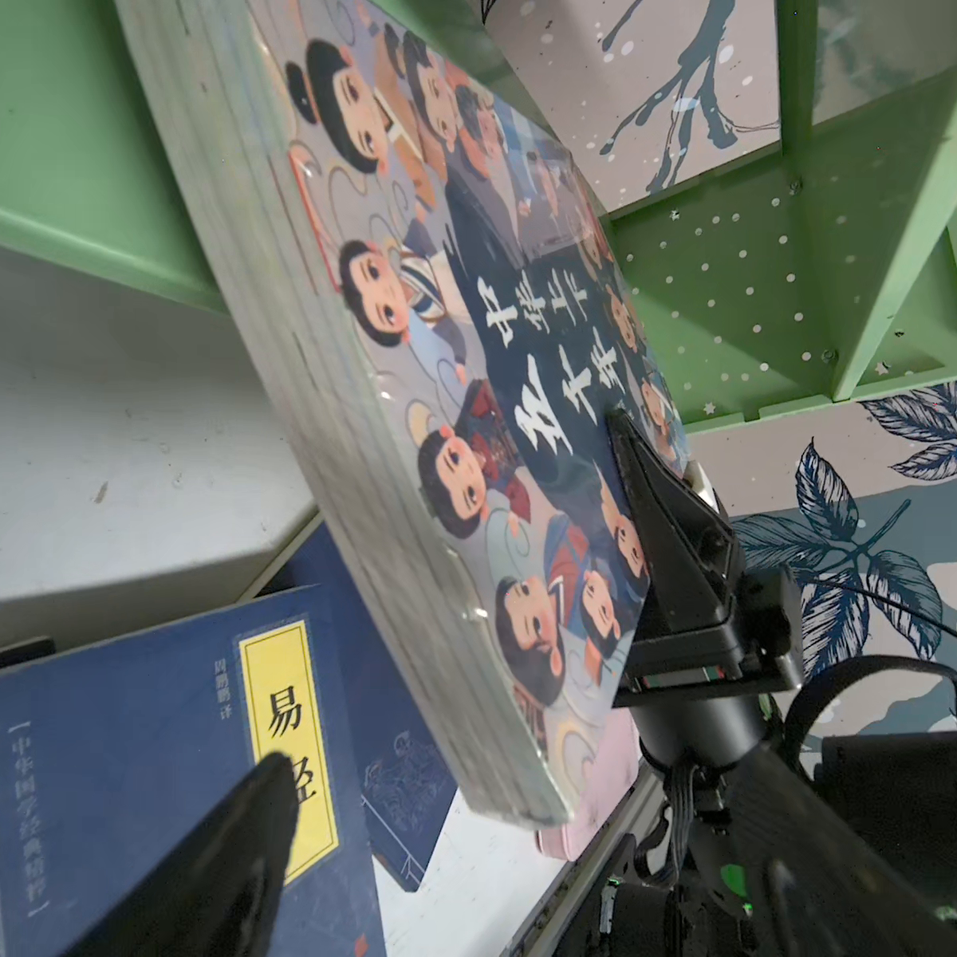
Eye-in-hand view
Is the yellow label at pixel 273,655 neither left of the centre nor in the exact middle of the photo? no
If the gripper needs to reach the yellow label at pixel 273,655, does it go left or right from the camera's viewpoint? left
